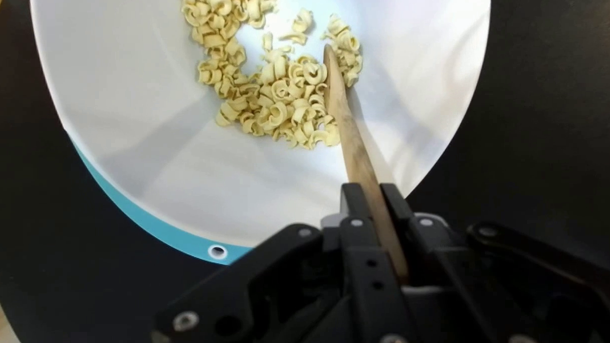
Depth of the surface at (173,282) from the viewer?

19.1 inches

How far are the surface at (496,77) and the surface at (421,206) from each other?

6.5 inches

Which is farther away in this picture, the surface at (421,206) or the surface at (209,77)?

the surface at (421,206)

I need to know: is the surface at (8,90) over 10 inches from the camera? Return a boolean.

true

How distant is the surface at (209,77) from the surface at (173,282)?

11.0 inches

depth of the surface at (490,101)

15.8 inches

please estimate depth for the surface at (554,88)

15.6 inches

